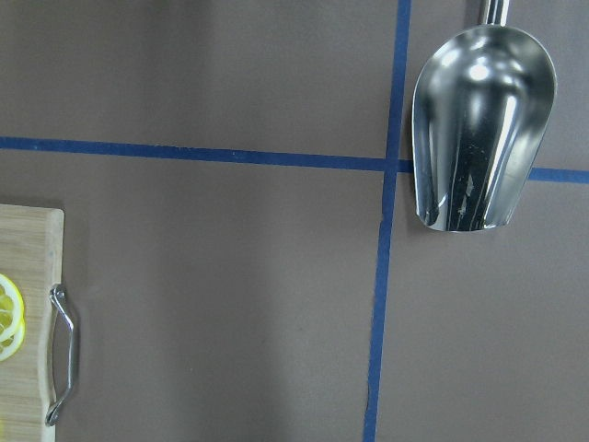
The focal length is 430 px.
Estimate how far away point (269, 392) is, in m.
0.355
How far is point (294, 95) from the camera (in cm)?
33.8
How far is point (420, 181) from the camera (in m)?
0.327
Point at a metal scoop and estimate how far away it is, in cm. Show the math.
Pixel: (485, 89)
Edges: (442, 229), (505, 26)
Span in pixels = √((505 − 442)² + (229 − 26)²) = 213 px
Physical span ≈ 14.9 cm
Depth = focal length × physical span / span in pixels = 430 × 14.9 / 213 = 30.1 cm
